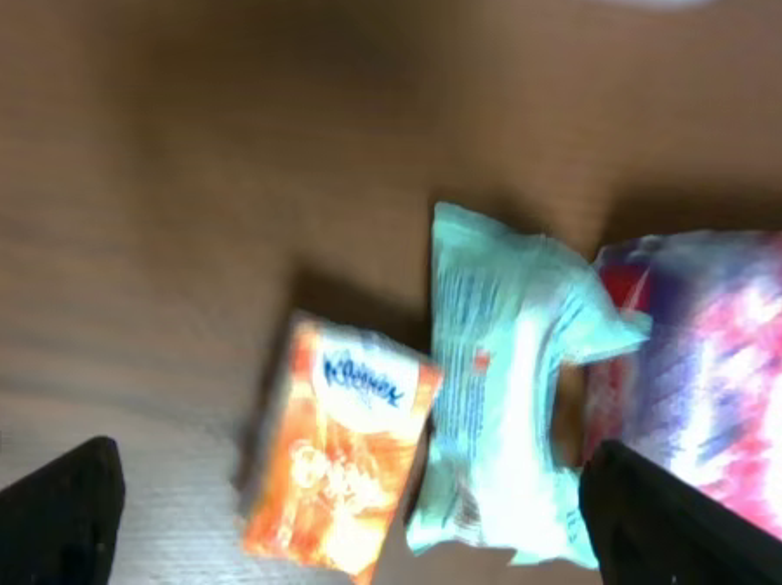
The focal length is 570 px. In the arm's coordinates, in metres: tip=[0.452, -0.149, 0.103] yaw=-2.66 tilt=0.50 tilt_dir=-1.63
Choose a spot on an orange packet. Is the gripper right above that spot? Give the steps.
Orange packet: at (362, 384)
Where the gripper would land: (263, 360)
Error right in the image ~ 0.026 m
Error up in the image ~ -0.004 m
Image right, in the arm's axes = (cos(yaw), sin(yaw)) = (cos(-2.66), sin(-2.66)) = (-0.886, -0.463)
Image up, in the arm's axes = (-sin(yaw), cos(yaw)) = (0.463, -0.886)
Move = error right * image right + error up * image up = 0.026 * (-0.886, -0.463) + (-0.004) * (0.463, -0.886) = (-0.025, -0.008) m
Target = tip + move = (0.452, -0.149) + (-0.025, -0.008) = (0.427, -0.157) m
Distance to move = sqrt((-0.025)**2 + (-0.008)**2) = 0.026 m
Lined up (within 0.02 m)? 0.026 >= 0.02, so no
